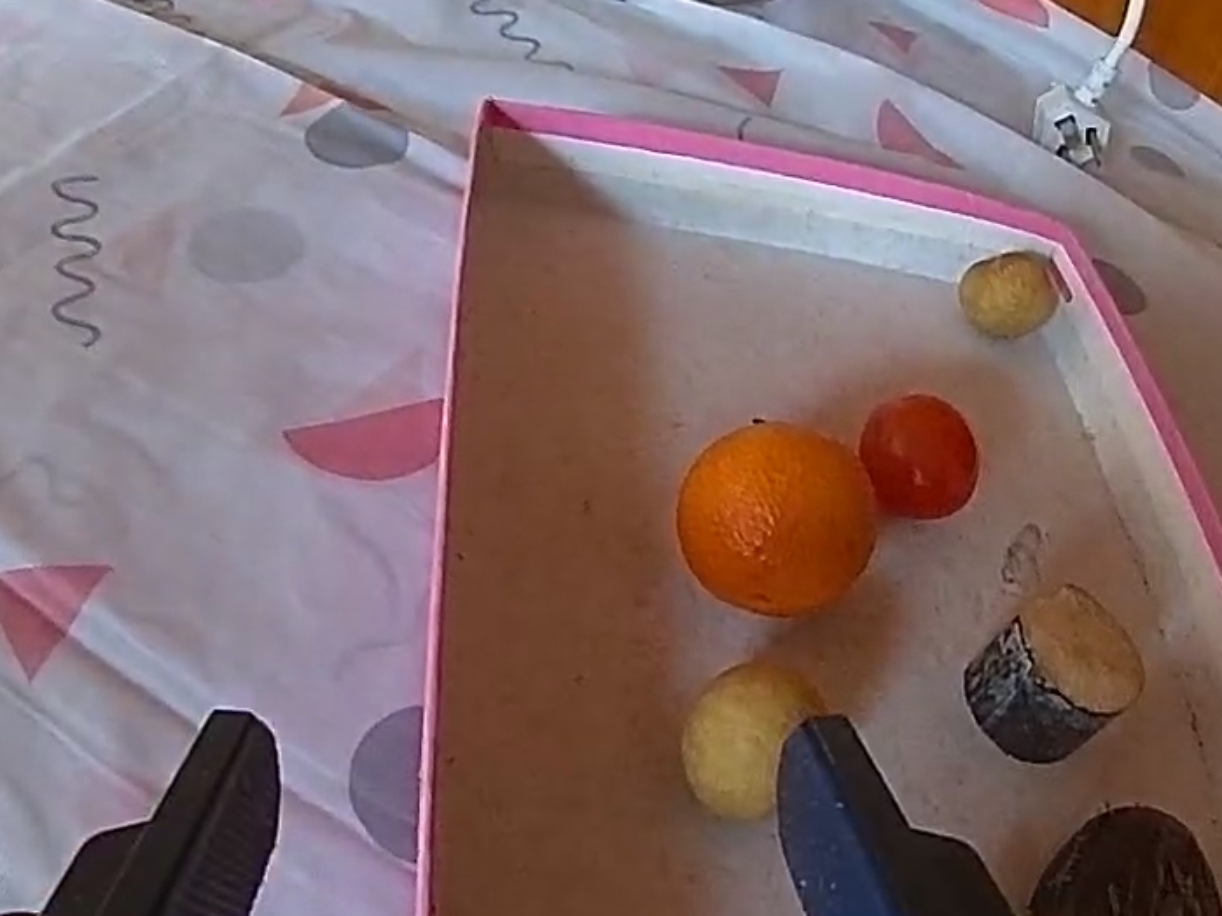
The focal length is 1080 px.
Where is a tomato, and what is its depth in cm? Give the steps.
Position in the image: (916, 443)
Edges: (918, 394), (918, 518)
Span in the image = 518 - 394 = 124 px
Actual span ~ 2.8 cm
Distance from the camera = focal length * actual span / span in the image = 1080 * 2.8 / 124 = 24.4 cm
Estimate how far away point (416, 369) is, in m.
0.25
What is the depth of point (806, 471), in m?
0.20
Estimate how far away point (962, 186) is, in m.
0.35
